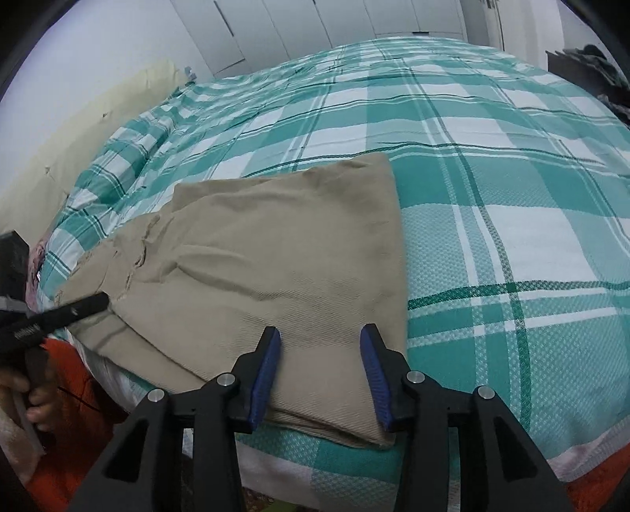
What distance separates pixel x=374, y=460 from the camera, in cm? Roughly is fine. 8 centimetres
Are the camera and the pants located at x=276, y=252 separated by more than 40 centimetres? No
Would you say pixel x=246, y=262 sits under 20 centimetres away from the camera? Yes
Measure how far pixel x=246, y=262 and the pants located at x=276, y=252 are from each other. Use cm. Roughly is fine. 2 centimetres
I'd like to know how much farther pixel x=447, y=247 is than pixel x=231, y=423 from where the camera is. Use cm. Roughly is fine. 7 centimetres
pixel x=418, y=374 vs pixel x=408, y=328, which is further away Pixel x=408, y=328
